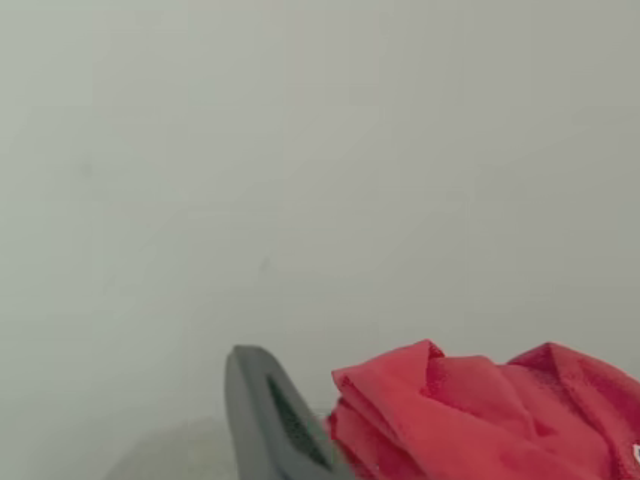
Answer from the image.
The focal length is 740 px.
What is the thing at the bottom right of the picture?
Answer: It is a crumpled piece of red fabric, possibly a garment.
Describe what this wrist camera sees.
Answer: Most of the view is a plain, pale grey surface with a few faint marks. A crumpled piece of red fabric sits in the lower right corner, and a grey gripper finger reaches up from the bottom edge beside it. A dim shadow falls on the surface at the lower left.
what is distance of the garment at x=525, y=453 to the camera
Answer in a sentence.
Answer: The garment at x=525, y=453 sits 31.7 cm from the camera.
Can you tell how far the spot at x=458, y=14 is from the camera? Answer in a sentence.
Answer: The depth of the spot at x=458, y=14 is 67.9 cm.
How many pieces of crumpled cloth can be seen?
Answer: One
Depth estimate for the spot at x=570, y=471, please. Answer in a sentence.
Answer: Along the camera's viewing axis, the spot at x=570, y=471 is 30.6 cm out.
